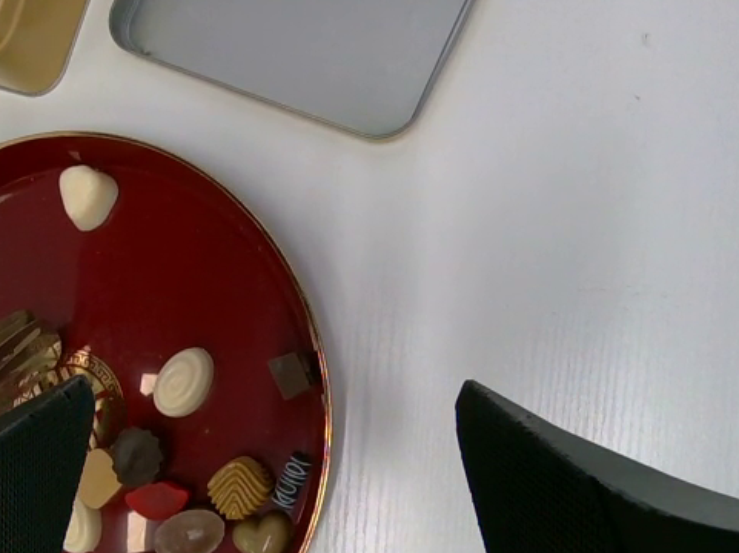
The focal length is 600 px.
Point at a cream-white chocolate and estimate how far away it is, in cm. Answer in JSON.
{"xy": [88, 192], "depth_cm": 32.3}
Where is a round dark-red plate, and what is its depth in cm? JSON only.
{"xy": [180, 271], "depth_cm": 32.3}
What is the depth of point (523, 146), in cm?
29.0
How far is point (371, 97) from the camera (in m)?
0.31
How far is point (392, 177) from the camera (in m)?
0.30
